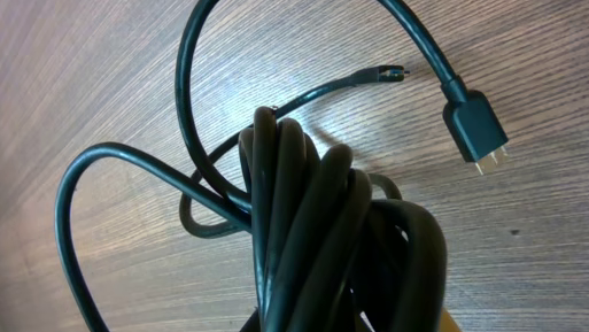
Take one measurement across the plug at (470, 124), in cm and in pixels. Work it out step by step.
Actual size: about 1.6 cm
Opposite edges: (451, 134), (493, 113)
Size in pixels = sqrt((493 - 451)^2 + (134 - 113)^2) = 47 px
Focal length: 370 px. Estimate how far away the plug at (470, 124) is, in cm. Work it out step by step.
Depth = focal length * actual size / size in pixels = 370 * 1.6 / 47 = 12.6 cm
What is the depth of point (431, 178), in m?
0.203
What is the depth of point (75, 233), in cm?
46.8
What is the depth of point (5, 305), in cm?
70.3
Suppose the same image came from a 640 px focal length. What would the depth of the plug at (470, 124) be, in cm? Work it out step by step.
Depth = focal length * actual size / size in pixels = 640 * 1.6 / 47 = 21.8 cm
